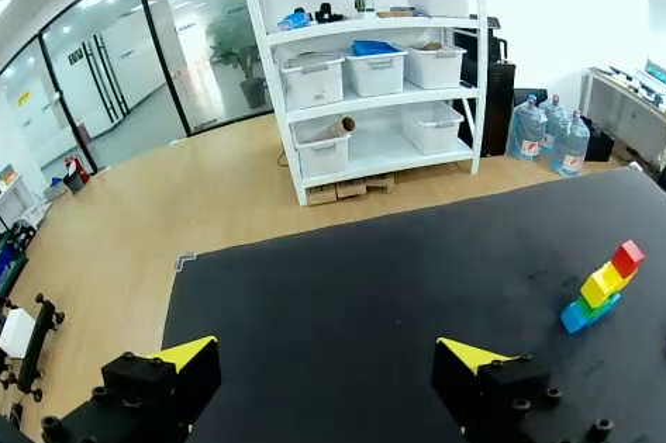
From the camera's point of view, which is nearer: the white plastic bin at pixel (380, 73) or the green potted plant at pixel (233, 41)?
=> The white plastic bin
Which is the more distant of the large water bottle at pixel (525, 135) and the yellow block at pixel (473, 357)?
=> The large water bottle
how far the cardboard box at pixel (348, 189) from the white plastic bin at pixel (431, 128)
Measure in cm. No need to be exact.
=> 60 centimeters
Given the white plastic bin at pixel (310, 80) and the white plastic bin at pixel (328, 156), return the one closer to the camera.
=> The white plastic bin at pixel (310, 80)
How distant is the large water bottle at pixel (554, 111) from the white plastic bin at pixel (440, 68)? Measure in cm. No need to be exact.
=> 105 centimeters
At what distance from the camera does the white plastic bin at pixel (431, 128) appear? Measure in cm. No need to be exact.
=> 151 centimeters
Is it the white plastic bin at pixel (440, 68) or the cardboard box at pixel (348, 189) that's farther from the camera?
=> The cardboard box
